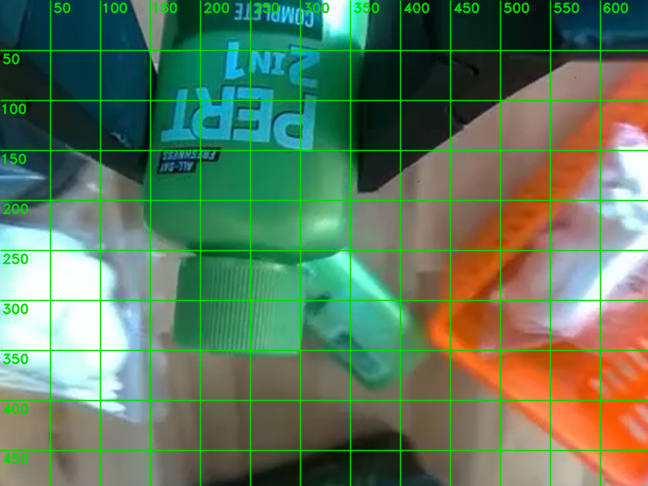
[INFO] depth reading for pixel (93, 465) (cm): 28.2
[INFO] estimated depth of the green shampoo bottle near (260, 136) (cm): 8.5
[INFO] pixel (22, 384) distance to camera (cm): 24.8
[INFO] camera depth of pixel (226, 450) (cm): 27.8
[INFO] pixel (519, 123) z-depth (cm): 22.3
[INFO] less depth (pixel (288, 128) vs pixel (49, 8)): pixel (49, 8)
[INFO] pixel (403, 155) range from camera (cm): 8.9
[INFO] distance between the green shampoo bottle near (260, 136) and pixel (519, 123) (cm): 16.9
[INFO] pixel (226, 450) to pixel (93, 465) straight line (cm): 7.5
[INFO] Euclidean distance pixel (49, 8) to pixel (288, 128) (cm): 3.7
